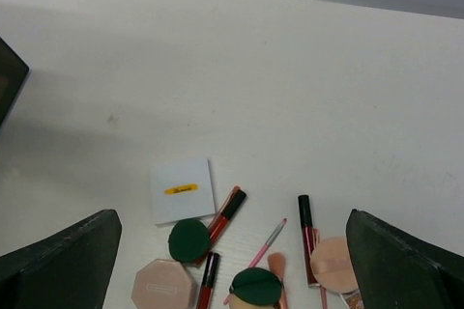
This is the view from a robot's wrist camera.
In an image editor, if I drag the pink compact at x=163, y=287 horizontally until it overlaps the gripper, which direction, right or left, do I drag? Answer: right
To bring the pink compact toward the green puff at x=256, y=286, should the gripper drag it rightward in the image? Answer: yes
